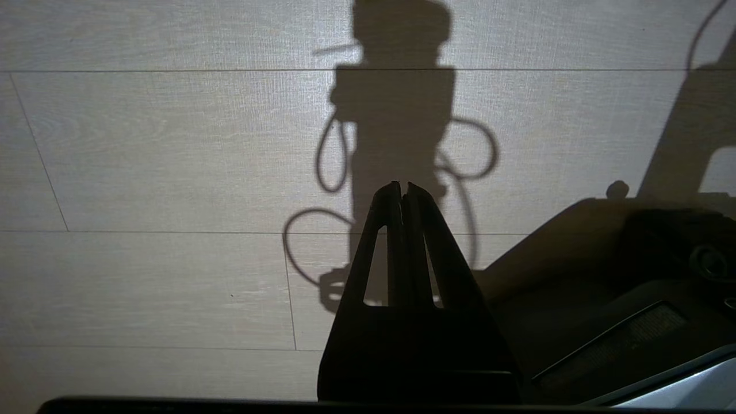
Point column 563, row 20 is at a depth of 379 millimeters.
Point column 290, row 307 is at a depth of 530 millimeters.
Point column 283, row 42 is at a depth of 394 millimeters.
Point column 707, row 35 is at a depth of 381 millimeters.
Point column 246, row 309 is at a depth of 534 millimeters.
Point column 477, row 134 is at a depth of 427 millimeters.
